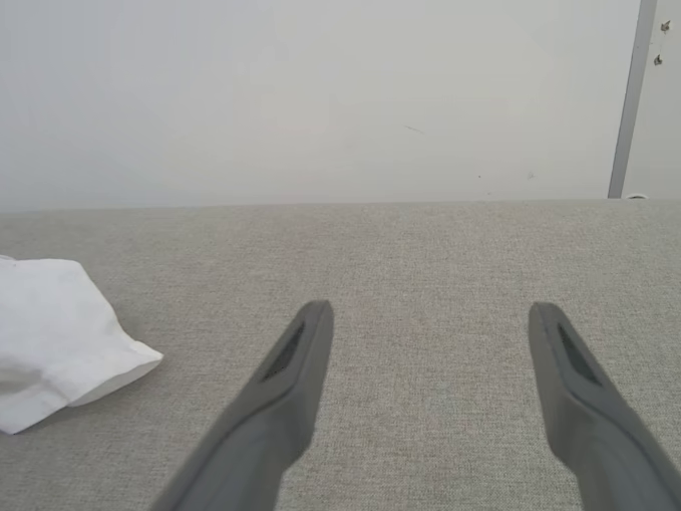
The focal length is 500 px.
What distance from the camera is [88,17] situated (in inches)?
22.30

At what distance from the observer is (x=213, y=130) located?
0.618 m

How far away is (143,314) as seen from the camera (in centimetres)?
32.6

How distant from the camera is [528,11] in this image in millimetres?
487

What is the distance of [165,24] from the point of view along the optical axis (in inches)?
21.93

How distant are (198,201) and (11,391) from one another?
0.441m

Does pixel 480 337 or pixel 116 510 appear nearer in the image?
pixel 116 510

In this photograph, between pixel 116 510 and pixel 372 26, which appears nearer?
pixel 116 510

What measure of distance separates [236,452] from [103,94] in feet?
2.070

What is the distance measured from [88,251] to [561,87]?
488 mm

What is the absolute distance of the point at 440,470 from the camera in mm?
211

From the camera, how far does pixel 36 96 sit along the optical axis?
0.630m

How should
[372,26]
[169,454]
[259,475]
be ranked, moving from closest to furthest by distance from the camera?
[259,475]
[169,454]
[372,26]

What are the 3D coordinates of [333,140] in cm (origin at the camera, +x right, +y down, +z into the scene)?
(-0.7, -13.8, 60.2)

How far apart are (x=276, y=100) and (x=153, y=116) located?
0.149 m

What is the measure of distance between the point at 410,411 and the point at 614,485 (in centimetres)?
17.7

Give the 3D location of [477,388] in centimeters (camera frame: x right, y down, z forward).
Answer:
(6.8, 6.5, 24.1)

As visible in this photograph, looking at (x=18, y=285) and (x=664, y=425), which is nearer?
(x=664, y=425)

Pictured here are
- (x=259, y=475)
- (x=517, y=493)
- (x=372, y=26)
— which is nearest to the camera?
(x=259, y=475)

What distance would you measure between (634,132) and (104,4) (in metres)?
0.618

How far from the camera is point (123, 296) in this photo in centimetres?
34.6

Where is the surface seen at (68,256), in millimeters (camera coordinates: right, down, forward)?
(-200, 0, 409)

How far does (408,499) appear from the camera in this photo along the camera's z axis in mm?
203
